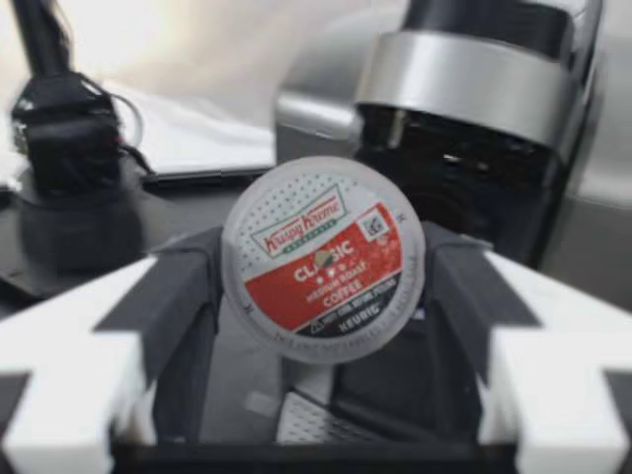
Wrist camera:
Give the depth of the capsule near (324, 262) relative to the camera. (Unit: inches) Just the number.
4.8
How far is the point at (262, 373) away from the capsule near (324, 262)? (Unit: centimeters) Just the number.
45.8
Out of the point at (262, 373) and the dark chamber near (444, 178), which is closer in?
dark chamber near (444, 178)
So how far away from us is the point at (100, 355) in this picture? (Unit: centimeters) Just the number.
6.7
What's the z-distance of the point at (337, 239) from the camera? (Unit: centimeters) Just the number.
12.0
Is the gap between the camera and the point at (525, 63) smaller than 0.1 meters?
no
